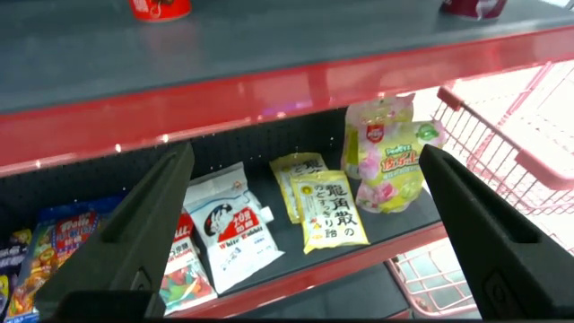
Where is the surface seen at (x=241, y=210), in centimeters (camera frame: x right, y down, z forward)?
(-9.0, 8.6, 58.6)

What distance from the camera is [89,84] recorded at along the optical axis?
227 millimetres

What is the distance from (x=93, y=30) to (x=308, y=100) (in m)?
0.254

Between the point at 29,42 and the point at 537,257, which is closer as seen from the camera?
the point at 537,257

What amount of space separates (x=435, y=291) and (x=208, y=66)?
3.179ft

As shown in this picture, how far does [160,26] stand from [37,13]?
17.7cm

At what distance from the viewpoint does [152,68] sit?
0.806 ft

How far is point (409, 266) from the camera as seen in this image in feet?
3.152

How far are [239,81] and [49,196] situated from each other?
0.577m

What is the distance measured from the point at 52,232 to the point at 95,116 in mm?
487

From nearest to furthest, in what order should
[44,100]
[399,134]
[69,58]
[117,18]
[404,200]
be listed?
[44,100] → [69,58] → [117,18] → [399,134] → [404,200]

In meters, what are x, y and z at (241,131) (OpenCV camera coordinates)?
(-0.100, -0.079, 0.652)

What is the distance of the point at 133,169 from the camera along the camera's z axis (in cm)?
61.8

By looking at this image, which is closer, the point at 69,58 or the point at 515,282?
the point at 515,282

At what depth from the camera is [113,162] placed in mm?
595

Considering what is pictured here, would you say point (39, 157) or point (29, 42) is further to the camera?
point (29, 42)

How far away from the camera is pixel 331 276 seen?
0.584 meters

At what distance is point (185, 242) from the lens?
0.535 metres

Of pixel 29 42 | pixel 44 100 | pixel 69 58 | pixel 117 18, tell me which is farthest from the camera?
pixel 117 18

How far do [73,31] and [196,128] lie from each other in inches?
8.18

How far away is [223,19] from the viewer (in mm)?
336

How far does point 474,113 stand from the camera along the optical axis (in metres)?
0.561

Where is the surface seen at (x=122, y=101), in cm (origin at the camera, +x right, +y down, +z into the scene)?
(-12.3, -4.9, 22.0)
